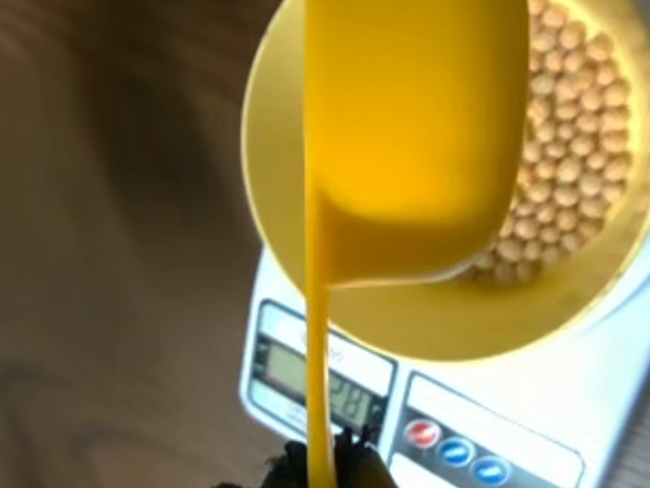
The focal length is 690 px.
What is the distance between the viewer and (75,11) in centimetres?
37.2

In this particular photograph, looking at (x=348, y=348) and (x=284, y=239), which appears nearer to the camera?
(x=284, y=239)

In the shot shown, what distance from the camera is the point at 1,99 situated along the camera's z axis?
0.416 meters

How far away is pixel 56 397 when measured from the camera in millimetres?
420

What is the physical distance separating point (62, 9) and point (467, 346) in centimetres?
30.6

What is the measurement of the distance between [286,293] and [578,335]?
118 mm

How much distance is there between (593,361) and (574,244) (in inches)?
1.79

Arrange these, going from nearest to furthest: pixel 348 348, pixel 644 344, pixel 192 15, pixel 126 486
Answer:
pixel 644 344, pixel 348 348, pixel 192 15, pixel 126 486

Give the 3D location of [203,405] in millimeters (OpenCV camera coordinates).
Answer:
(-62, 83, 352)

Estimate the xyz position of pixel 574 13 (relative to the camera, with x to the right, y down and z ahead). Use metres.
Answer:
(0.069, -0.064, 0.194)

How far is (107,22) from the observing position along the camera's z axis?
1.178 feet

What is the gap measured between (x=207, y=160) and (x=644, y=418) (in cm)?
21.5

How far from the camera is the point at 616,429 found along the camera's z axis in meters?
0.223

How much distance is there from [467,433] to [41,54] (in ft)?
1.020

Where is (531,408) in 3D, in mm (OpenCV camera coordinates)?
(70, 56, 236)

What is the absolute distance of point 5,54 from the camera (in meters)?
0.410

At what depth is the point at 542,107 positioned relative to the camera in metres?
0.200

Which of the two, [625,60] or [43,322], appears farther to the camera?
[43,322]

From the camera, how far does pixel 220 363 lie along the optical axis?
0.342 m

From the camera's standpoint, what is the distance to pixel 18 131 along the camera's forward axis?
410 mm

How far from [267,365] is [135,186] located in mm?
126

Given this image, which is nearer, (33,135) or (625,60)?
(625,60)

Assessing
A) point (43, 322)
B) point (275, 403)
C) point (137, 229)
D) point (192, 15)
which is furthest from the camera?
point (43, 322)
